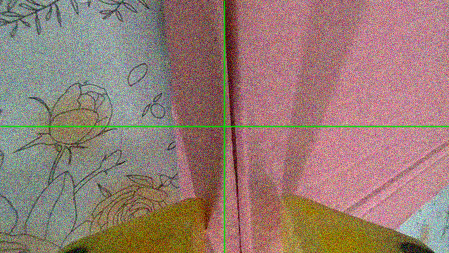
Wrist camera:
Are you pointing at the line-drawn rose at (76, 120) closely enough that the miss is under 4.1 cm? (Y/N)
N
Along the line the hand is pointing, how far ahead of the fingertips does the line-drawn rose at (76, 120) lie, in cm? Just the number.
0.9
